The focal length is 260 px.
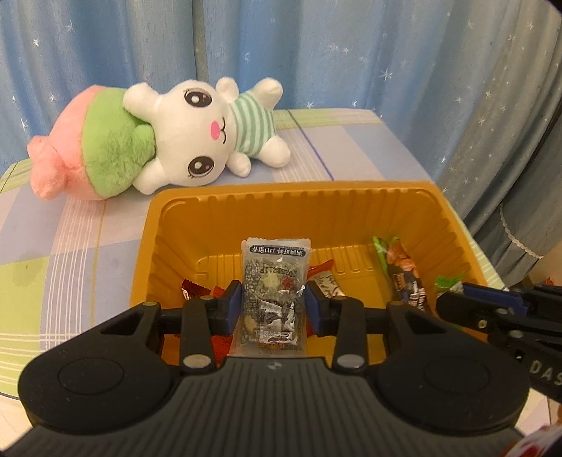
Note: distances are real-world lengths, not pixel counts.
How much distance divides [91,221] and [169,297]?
178 mm

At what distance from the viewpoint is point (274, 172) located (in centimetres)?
33.0

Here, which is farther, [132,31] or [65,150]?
[132,31]

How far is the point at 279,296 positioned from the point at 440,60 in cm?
69.9

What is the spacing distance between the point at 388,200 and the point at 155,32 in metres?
0.392

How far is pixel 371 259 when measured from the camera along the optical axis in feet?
0.826

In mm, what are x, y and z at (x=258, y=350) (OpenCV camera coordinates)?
(-9, 73, 139)

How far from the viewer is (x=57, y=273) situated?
0.219 metres

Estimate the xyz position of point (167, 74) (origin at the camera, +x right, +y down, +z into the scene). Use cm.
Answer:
(-17.3, -23.9, 34.8)

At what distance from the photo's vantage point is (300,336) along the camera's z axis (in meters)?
0.143

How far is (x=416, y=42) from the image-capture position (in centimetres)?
44.7

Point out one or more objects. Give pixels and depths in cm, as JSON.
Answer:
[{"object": "orange plastic tray", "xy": [292, 200], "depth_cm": 22.1}]

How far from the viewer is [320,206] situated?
227mm

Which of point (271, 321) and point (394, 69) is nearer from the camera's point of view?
point (271, 321)

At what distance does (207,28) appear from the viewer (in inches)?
13.25

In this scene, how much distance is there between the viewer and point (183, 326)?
0.078 metres

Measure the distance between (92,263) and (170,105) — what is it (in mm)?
187

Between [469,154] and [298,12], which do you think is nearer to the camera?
[298,12]
